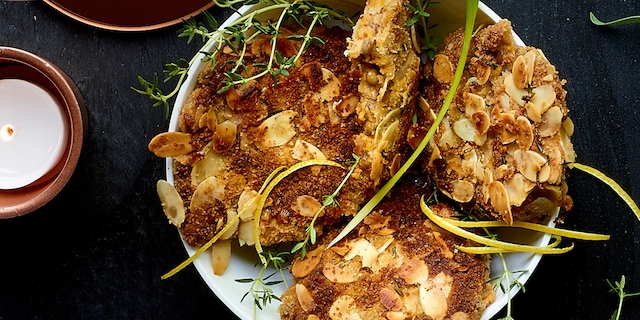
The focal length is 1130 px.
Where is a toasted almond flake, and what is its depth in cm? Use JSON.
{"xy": [171, 202], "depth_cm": 39.7}
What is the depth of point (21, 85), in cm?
43.1
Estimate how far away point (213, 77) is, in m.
0.39
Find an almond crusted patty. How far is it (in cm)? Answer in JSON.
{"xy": [498, 128], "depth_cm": 37.7}
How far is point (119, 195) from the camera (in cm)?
44.0
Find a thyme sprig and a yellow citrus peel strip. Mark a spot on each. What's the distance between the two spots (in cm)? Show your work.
Thyme sprig: pixel (325, 204), depth ≈ 38.2 cm
Yellow citrus peel strip: pixel (261, 198), depth ≈ 38.8 cm
Offset across the image ≈ 2.2 cm
Depth offset = 38.8 - 38.2 = 0.6 cm
Distance = sqrt(offset across the image^2 + depth offset^2) = sqrt(2.2^2 + 0.6^2) = 2.3 cm
